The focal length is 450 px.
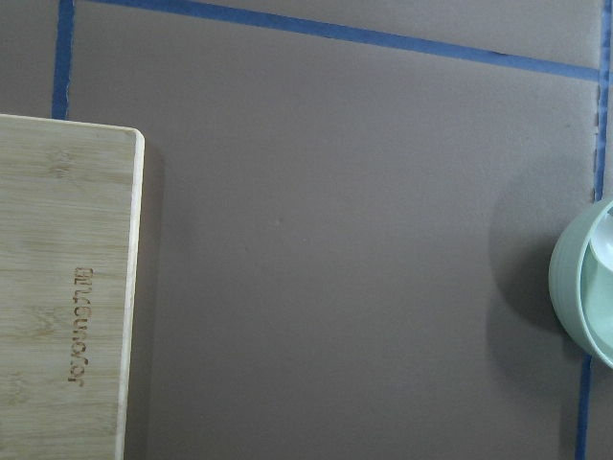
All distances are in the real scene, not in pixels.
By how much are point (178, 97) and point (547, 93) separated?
28.1 cm

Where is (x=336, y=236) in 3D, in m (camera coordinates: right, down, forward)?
(0.021, 0.003, 0.314)

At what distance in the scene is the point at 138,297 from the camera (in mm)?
285

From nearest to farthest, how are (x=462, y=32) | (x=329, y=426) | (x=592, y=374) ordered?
(x=329, y=426) < (x=462, y=32) < (x=592, y=374)

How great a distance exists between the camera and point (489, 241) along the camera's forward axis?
340 mm

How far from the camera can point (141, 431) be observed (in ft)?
0.934

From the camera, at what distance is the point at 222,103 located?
29.6cm

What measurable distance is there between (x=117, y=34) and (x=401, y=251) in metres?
0.239

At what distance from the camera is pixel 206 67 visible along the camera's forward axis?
29.4 centimetres

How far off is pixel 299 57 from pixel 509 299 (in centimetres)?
23.9

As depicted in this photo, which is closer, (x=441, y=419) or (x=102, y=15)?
(x=102, y=15)

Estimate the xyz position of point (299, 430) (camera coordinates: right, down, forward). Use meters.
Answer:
(-0.005, 0.137, 0.308)

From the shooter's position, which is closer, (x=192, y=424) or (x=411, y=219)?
(x=192, y=424)

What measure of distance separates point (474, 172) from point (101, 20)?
0.909ft

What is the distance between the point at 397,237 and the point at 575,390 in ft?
0.647

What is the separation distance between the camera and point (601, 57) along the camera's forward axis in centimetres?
36.2

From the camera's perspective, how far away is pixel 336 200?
1.030 ft

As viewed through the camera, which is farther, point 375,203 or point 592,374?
point 592,374

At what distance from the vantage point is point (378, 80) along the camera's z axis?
320 mm

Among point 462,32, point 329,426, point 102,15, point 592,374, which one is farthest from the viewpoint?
point 592,374

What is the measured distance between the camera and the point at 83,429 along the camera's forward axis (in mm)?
265

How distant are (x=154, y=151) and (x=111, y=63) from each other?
0.199 ft

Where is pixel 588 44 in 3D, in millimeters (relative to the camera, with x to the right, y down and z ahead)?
(228, -153, 359)
